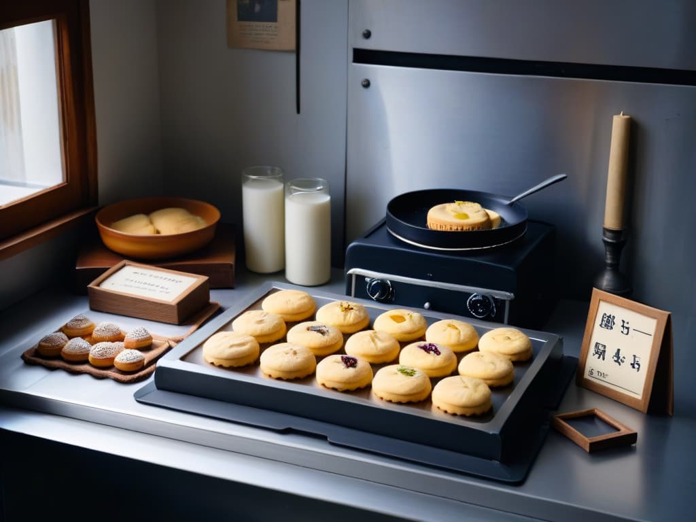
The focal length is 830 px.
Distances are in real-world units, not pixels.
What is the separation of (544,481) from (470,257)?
1.68 feet

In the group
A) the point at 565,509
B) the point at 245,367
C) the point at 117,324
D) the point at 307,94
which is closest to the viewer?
the point at 565,509

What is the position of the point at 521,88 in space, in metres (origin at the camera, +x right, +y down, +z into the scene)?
(0.38, -0.38, 1.83)

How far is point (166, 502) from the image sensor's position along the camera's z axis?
141 cm

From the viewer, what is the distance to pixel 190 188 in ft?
7.23

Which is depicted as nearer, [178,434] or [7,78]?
[178,434]

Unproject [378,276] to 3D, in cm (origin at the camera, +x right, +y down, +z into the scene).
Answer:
(6, 3, 169)

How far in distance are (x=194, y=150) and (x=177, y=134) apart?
0.20 feet

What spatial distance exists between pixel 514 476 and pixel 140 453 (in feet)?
1.97

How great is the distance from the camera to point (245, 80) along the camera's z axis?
2070 millimetres

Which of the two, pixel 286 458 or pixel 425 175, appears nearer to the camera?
pixel 286 458

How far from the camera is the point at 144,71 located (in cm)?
209

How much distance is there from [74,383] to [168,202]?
2.16 ft

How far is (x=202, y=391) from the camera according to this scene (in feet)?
4.63

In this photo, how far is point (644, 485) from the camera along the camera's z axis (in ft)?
4.06

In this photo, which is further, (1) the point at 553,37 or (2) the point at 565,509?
(1) the point at 553,37

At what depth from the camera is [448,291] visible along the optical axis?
1.64 meters

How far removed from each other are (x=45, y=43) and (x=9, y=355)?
68cm

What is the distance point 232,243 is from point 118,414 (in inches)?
25.8

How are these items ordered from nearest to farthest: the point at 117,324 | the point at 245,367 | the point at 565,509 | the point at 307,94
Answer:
the point at 565,509 → the point at 245,367 → the point at 117,324 → the point at 307,94

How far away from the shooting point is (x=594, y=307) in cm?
148

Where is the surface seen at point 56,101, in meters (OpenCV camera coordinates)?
(-0.65, -0.35, 1.84)

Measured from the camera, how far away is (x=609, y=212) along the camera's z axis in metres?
1.72
